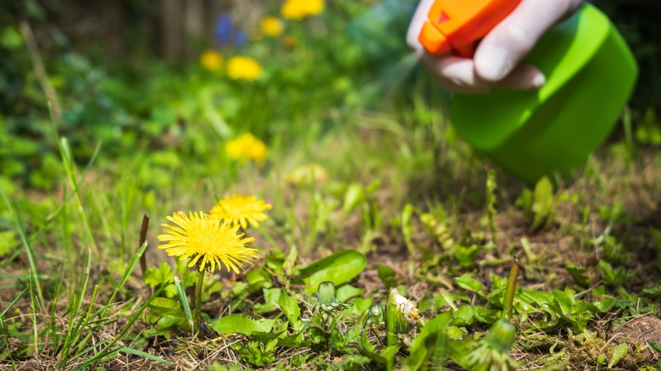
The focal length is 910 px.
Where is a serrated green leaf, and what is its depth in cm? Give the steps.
Position in the image: (333, 269)
Edge pixels: (301, 279), (366, 258)
Apparent size = sqrt((366 - 301)**2 + (279 - 258)**2) = 68 px
Real size ~ 3.1 cm
Distance from the camera = focal length * real size / apparent size = 910 * 3.1 / 68 = 41.5 cm
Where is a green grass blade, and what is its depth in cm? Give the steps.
Position in the image: (74, 312)
Edge pixels: (60, 365), (91, 250)
Apparent size = sqrt((91 - 60)**2 + (365 - 250)**2) = 119 px
Real size ~ 4.7 cm
Distance from the camera = focal length * real size / apparent size = 910 * 4.7 / 119 = 35.9 cm
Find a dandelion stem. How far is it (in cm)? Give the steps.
Position in the image: (511, 289)
Edge pixels: (508, 318), (516, 256)
Apparent size = sqrt((516 - 508)**2 + (318 - 256)**2) = 63 px
Real size ~ 2.5 cm
Distance from the camera = focal length * real size / apparent size = 910 * 2.5 / 63 = 36.1 cm
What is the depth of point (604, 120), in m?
0.463
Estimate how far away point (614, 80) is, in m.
0.454
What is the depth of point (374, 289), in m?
0.417
